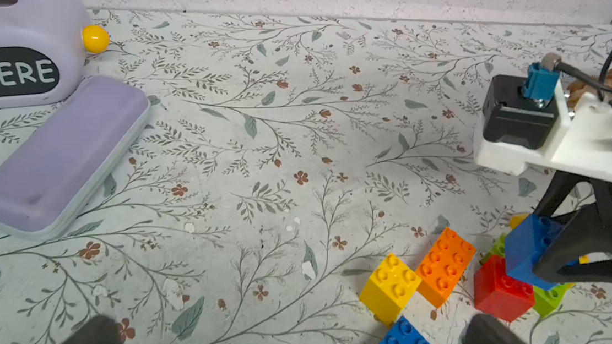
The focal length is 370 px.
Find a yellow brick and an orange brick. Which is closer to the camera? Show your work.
Yellow brick: at (394, 282), depth ≈ 29.0 cm
Orange brick: at (442, 268), depth ≈ 32.3 cm
Comparison: 29.0 < 32.3
Closer to the camera: yellow brick
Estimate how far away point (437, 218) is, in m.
0.378
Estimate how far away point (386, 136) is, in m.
0.448
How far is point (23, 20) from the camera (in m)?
0.365
